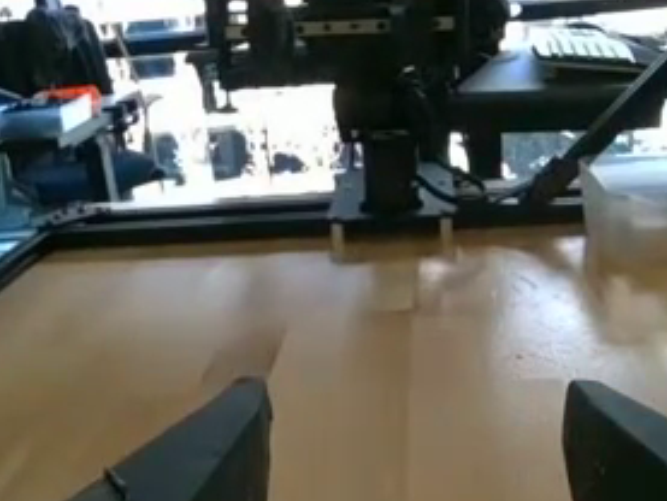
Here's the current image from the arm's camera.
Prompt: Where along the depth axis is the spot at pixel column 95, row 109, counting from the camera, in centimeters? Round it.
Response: 236 centimeters

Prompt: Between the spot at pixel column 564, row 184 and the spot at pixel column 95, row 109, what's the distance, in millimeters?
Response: 1908 millimeters

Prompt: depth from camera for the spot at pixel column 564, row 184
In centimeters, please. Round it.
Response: 73 centimeters

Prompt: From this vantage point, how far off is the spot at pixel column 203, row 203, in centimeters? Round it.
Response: 87 centimeters

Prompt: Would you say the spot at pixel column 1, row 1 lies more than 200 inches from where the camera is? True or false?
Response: false

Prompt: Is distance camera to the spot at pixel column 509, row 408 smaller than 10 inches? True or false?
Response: false

